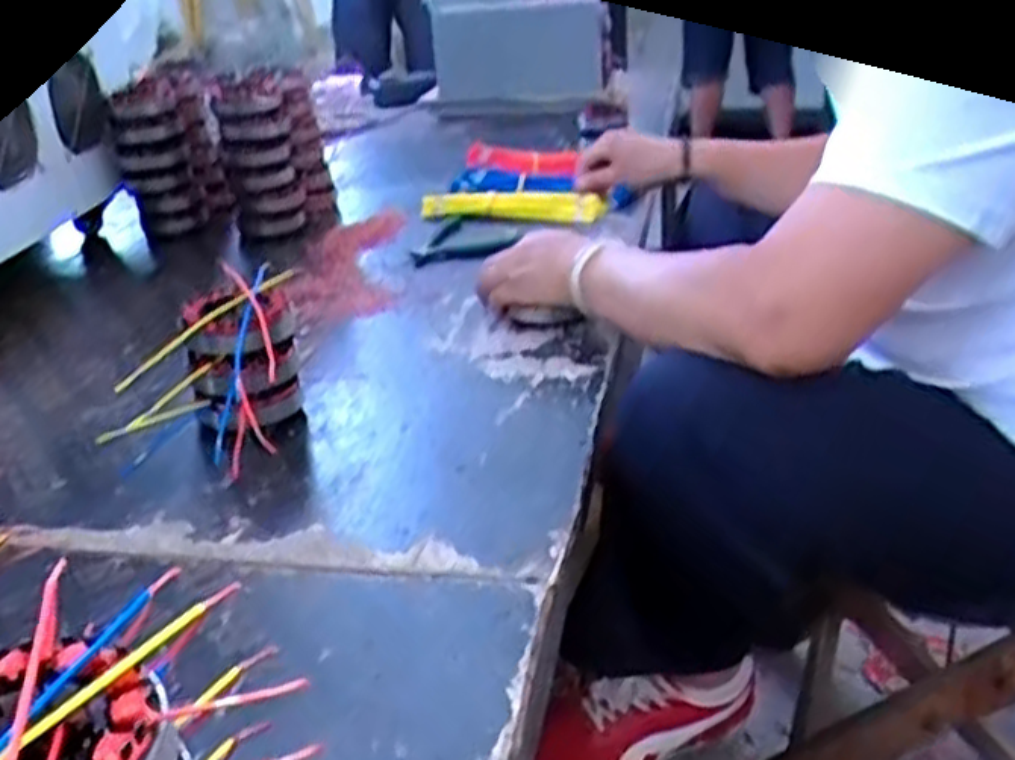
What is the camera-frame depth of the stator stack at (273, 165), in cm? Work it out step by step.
Edges: (252, 69), (291, 236)
True size across the view ≈ 22.1 cm
Size in pixels = √((291 − 252)² + (236 − 69)²) = 171 px
Focal length ≈ 1040 px
Distance from the camera = focal length × true size / size in pixels = 1040 × 22.1 / 171 = 134.4 cm
